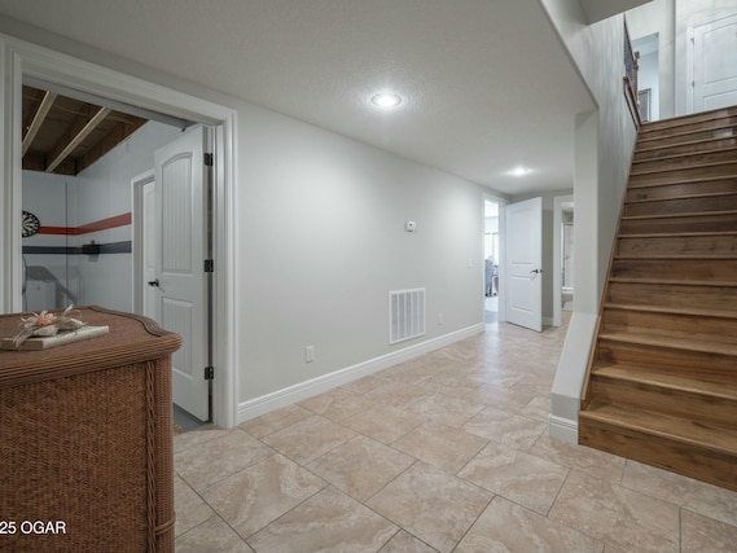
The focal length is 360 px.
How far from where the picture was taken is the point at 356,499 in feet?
5.32

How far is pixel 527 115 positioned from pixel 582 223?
881 millimetres

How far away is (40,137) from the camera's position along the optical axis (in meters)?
4.41

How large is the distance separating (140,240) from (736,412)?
464 cm

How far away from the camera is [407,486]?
1698mm

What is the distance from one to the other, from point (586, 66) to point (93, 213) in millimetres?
5534

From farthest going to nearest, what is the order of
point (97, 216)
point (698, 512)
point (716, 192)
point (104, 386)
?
point (97, 216), point (716, 192), point (698, 512), point (104, 386)

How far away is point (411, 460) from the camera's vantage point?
191 centimetres

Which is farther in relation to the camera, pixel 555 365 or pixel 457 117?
pixel 555 365

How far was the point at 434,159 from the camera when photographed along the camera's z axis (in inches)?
149

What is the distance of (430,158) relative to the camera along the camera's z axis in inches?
147

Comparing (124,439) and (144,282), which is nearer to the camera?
(124,439)

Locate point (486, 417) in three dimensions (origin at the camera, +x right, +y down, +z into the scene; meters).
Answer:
(0.79, 0.95, 2.39)

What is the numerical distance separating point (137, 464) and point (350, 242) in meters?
2.49

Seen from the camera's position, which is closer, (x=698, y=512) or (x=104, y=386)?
(x=104, y=386)

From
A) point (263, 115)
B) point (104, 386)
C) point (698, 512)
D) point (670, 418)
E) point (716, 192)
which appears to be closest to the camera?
point (104, 386)

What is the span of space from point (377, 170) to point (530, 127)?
1.34 m

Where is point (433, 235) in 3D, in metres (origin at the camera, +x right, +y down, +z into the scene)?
(0.75, -0.48, 4.14)

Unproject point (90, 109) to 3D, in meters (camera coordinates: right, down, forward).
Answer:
(-2.59, -1.56, 3.49)

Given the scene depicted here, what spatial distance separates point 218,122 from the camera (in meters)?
2.31

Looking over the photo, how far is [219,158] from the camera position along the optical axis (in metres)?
2.32

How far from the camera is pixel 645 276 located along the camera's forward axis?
8.82 feet

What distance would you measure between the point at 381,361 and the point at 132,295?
2622 millimetres
